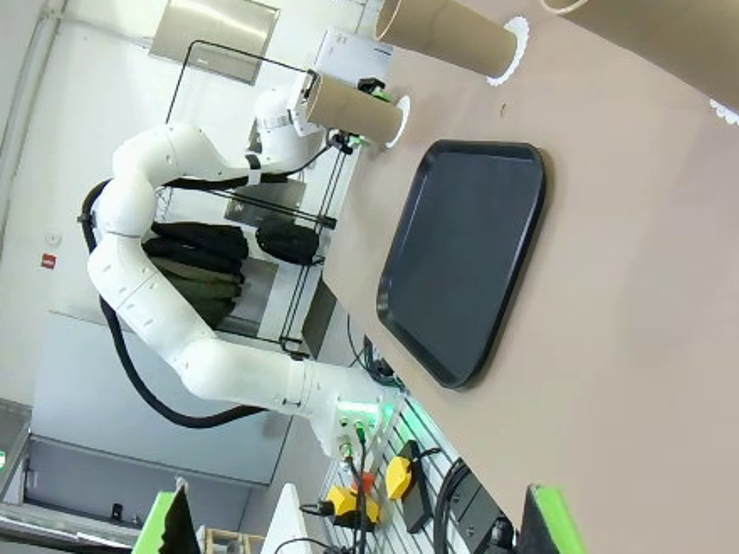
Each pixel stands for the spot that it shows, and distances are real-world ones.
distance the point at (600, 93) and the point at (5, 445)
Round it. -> ~4.8 meters
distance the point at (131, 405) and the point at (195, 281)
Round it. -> ~1.2 meters
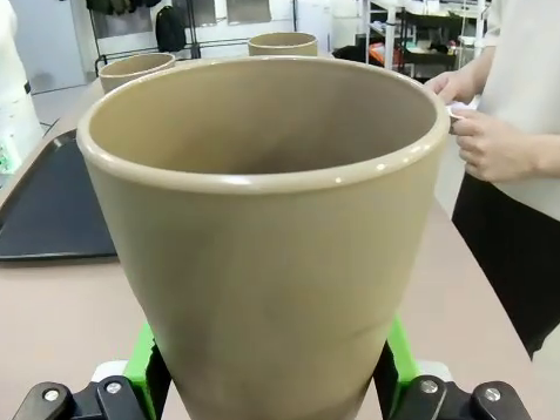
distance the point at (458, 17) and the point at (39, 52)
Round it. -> ~3.7 meters
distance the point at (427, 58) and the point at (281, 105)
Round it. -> ~2.9 meters
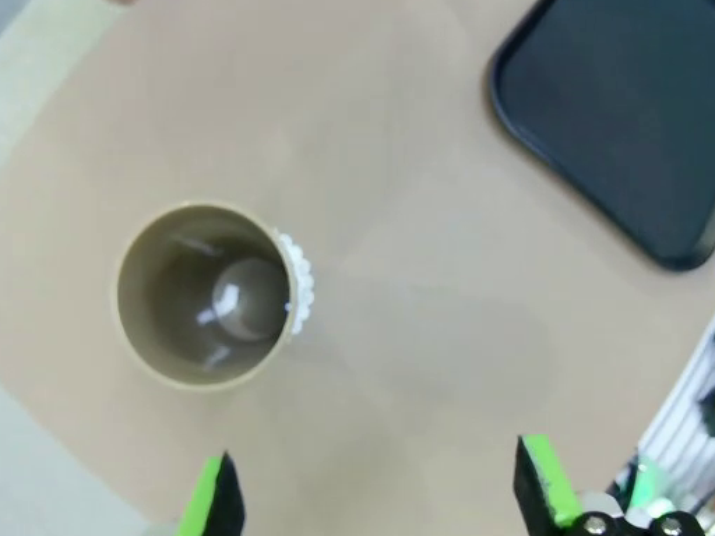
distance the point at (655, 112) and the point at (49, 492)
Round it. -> ~1.6 meters
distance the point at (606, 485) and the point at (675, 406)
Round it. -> ~0.2 meters
